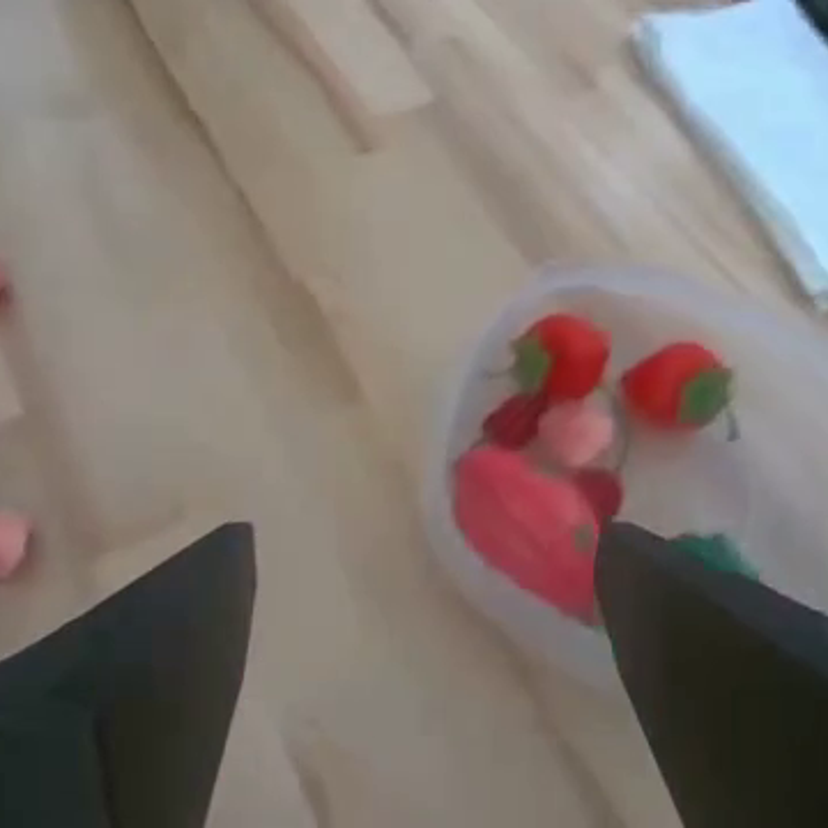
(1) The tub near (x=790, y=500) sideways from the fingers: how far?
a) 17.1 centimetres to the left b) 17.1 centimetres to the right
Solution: b
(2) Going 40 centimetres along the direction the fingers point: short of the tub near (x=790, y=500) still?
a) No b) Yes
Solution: a
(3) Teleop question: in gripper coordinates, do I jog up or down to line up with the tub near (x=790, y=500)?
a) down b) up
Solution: a
